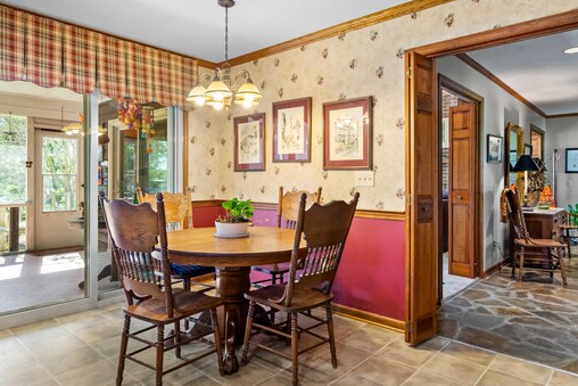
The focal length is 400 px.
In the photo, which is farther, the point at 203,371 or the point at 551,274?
the point at 551,274

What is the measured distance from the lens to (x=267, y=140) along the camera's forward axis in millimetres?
4203

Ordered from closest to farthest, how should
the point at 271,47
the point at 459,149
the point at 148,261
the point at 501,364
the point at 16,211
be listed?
the point at 148,261 < the point at 501,364 < the point at 271,47 < the point at 459,149 < the point at 16,211

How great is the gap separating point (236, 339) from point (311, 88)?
90.8 inches

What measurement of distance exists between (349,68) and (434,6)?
32.8 inches

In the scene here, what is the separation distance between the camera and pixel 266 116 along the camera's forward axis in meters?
4.21

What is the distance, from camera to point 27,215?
615 centimetres

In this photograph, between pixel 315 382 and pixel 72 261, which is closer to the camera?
pixel 315 382

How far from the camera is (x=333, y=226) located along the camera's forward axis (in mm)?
2285

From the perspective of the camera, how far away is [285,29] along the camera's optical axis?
3.56 meters

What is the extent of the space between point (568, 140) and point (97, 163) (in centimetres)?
860

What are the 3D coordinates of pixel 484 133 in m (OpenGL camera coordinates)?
(2.36, 0.72, -4.81)

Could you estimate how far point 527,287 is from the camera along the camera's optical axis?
4.44 meters

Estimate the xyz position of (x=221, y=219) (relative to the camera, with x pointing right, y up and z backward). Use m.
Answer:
(-0.49, -0.19, -2.93)

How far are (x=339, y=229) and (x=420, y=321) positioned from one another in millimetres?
1153

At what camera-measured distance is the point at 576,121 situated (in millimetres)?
7904

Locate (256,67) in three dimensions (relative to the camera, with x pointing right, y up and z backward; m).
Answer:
(-0.35, 1.35, -4.30)

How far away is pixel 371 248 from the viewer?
3.34m

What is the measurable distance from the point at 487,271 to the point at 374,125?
112 inches

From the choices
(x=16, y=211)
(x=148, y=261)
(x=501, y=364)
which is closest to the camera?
(x=148, y=261)

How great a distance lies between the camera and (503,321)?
11.0ft

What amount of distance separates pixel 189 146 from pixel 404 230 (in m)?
2.53

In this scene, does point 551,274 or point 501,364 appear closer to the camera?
point 501,364
